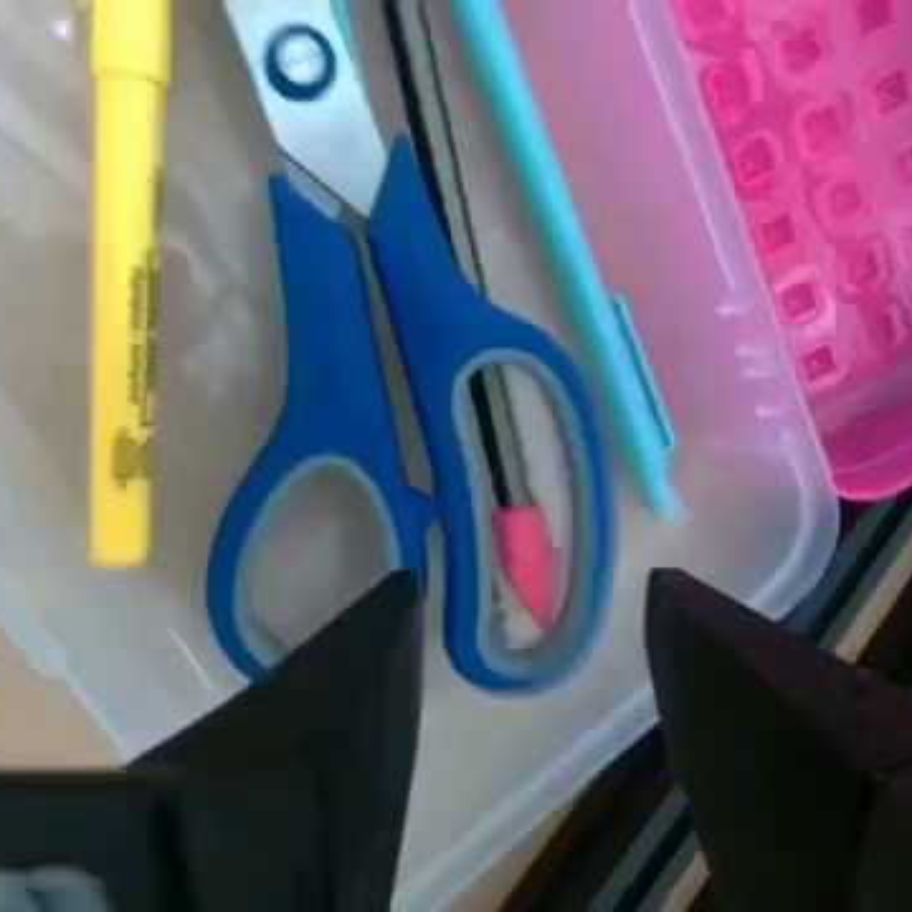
**In this camera frame, is the blade above or below where the gripper is pointing, i.e. should it move up or down? Use a full sentence.**
Going by the hand-eye camera, the hand must shift toward the blade up.

**In this camera frame, is the blue scissors above or below where the gripper is pointing, i.e. should it move up or down? Use a full sentence.**
Going by the hand-eye camera, the hand must shift toward the blue scissors up.

**Along the approach direction, how far is the blade past the fingertips? Use a full sentence.**
Projected onto the approach axis, the distance from the fingertips to the blade comes to 4.6 cm.

**Robot, how far forward along the approach axis is the blue scissors from your fingertips? Use a full sentence.**
Counting only the direction the gripper points, the blue scissors are ahead of the jaw tips by 4.5 cm.

